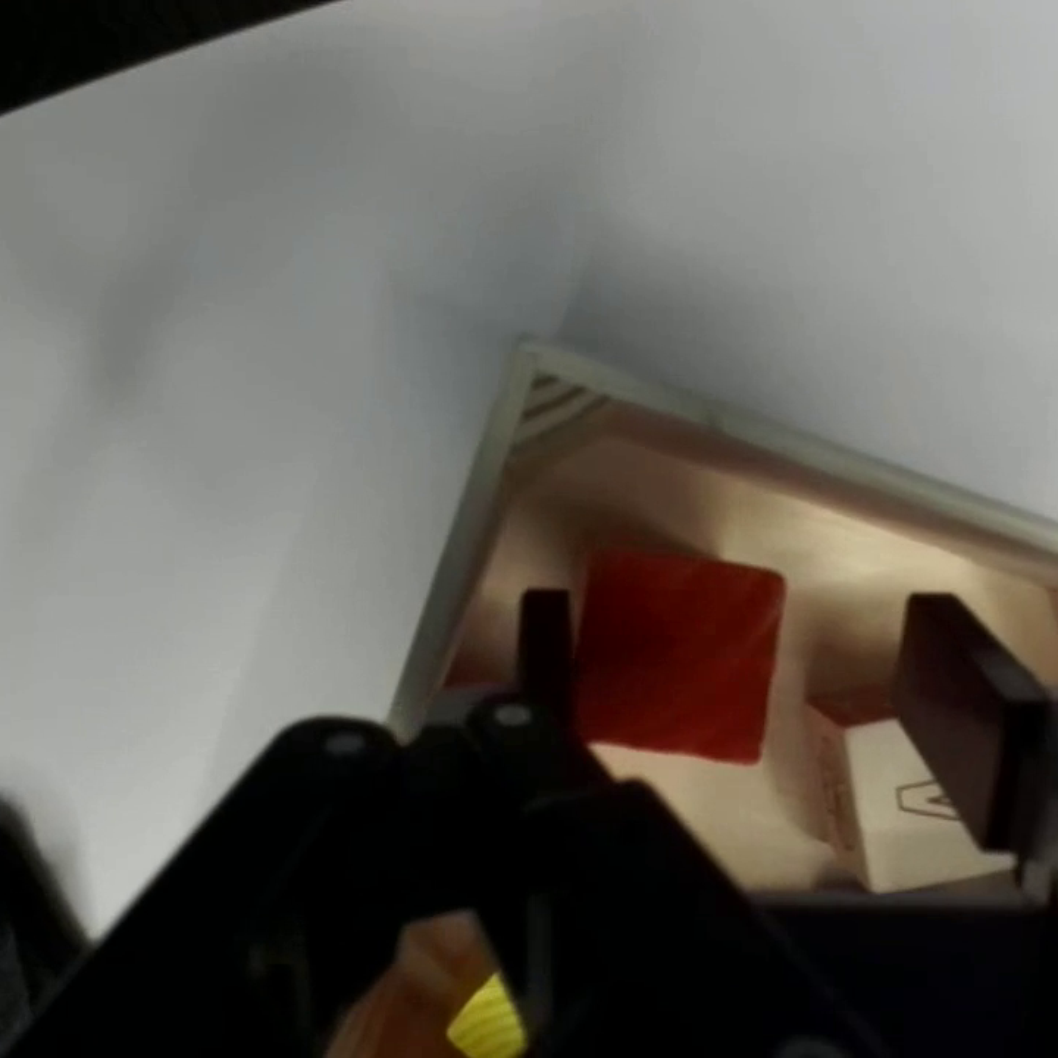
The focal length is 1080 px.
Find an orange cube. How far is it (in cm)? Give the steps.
Pixel: (682, 657)
Opposite edges: (660, 753), (689, 554)
Size in the image = √((689 − 660)² + (753 − 554)²) = 201 px
Real size ≈ 3.3 cm
Distance = focal length × real size / size in the image = 1080 × 3.3 / 201 = 17.7 cm
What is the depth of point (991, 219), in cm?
22.1
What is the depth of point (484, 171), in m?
0.222
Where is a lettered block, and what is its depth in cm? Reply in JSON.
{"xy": [910, 838], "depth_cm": 19.0}
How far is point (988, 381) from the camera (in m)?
0.222
